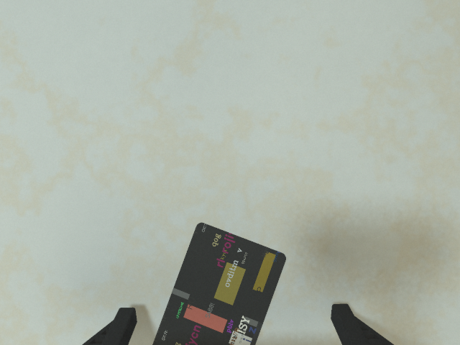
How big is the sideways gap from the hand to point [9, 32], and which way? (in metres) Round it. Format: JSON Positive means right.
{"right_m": -0.14}
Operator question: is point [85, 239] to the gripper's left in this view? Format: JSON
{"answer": true}
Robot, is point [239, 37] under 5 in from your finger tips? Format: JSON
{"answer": false}
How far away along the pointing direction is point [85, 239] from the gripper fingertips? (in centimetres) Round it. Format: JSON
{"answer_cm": 2}
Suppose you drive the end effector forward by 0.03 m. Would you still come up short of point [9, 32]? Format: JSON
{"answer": true}
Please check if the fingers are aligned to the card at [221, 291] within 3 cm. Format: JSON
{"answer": true}
